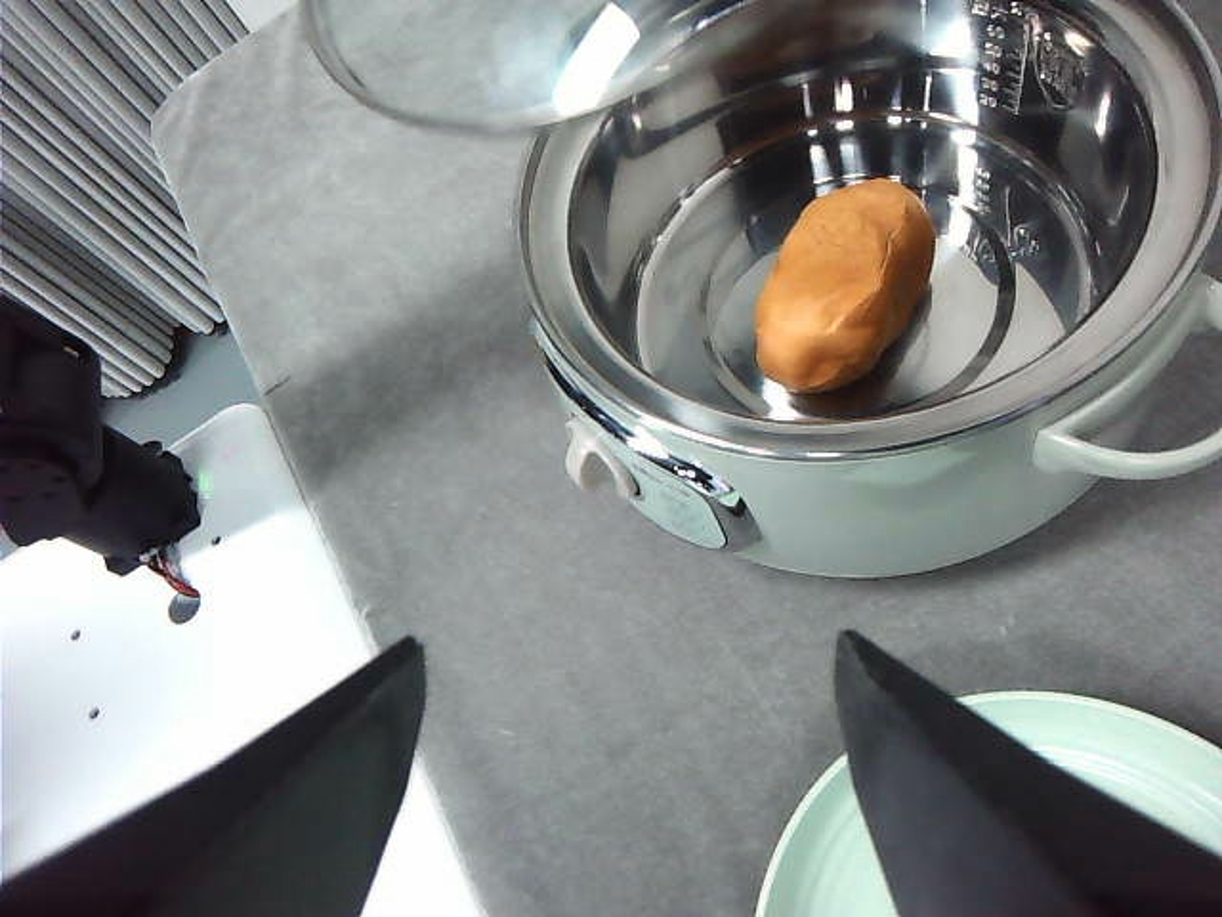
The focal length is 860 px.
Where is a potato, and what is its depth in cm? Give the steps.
Pixel: (846, 285)
Edge pixels: (792, 391), (896, 182)
Span in pixels = √((896 − 792)² + (391 − 182)²) = 233 px
True span ≈ 8.9 cm
Distance from the camera = focal length × true span ÷ span in pixels = 860 × 8.9 ÷ 233 = 32.8 cm
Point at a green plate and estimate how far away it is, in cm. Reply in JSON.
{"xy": [1159, 768], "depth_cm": 30.3}
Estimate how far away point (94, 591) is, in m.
0.49
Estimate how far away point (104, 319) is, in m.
1.52
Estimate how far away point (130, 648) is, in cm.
46.5
